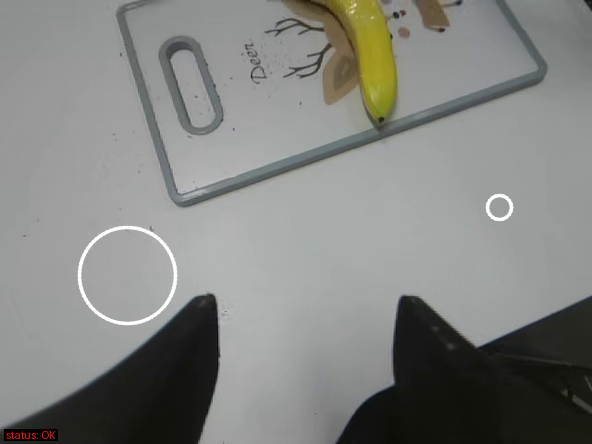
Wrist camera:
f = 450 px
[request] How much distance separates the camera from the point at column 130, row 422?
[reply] The point at column 130, row 422 sits about 2.6 inches away.
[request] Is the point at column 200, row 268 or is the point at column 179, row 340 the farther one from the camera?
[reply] I'd go with the point at column 200, row 268.
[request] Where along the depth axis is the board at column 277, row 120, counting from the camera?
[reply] It's roughly 16.2 inches from the lens.
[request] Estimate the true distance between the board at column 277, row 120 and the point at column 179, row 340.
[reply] ~13.3 inches
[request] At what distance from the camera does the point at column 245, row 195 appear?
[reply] It's roughly 15.6 inches from the lens.
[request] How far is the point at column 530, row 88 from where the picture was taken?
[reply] Close to 16.7 inches.
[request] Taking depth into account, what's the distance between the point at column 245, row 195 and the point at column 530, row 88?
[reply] Straight line: 11.1 inches.
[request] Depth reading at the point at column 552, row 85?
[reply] Close to 16.7 inches.
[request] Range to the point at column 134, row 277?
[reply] I'd estimate 14.7 inches.
